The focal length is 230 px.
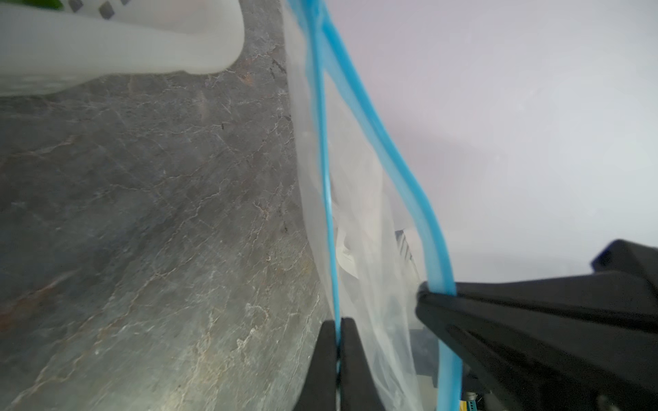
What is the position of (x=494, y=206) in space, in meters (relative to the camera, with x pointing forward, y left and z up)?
(0.555, -0.387, -0.010)

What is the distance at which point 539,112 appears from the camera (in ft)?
1.533

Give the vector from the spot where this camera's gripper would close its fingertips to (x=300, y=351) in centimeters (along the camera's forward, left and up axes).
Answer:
(13.9, 3.3, -9.0)

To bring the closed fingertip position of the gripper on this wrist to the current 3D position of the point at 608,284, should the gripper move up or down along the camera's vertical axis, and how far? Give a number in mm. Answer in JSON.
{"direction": "up", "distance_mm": 22}

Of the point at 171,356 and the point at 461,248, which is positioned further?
the point at 461,248

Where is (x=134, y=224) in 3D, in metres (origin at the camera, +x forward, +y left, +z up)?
(0.144, 0.123, -0.013)

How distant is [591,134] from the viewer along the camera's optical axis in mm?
455

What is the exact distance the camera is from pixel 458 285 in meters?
0.105

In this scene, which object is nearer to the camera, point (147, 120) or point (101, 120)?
point (101, 120)

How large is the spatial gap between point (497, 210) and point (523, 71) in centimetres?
27.9

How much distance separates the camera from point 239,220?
0.682 ft

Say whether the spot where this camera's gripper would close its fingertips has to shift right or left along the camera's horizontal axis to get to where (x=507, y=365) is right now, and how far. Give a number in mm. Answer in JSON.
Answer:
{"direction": "right", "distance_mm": 77}

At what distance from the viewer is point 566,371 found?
0.076 metres

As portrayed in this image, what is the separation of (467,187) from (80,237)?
2.075 ft

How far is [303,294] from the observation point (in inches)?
10.08

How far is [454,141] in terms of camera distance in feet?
1.738

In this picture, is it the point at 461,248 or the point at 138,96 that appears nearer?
the point at 138,96

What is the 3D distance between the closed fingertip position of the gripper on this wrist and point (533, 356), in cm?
7.3

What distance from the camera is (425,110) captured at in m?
0.525

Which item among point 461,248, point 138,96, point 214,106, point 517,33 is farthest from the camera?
point 461,248

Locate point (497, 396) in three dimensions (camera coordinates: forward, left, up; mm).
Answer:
(100, -71, -79)

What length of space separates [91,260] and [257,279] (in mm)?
111

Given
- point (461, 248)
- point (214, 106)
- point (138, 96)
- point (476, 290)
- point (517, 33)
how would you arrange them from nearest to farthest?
point (476, 290), point (138, 96), point (214, 106), point (517, 33), point (461, 248)

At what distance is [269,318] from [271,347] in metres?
0.022

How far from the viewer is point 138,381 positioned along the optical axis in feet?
0.424

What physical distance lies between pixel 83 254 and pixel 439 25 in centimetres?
60.6

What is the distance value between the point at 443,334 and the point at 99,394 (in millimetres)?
172
